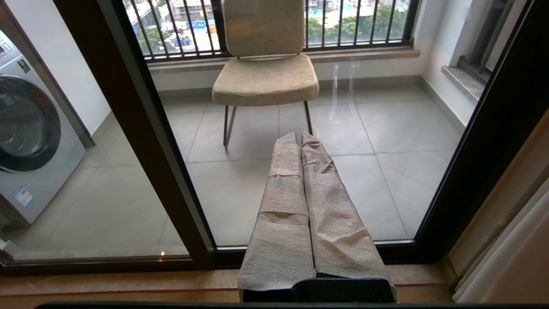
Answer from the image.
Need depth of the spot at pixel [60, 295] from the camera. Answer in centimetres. 107.3 centimetres
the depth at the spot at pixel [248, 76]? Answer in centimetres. 149.8 centimetres
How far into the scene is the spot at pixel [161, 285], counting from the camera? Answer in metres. 1.097 metres
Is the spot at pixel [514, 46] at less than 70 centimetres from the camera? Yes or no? yes
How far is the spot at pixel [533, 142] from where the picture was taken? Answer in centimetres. 56.7 centimetres
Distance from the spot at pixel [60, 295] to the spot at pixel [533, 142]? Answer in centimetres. 155.8 centimetres
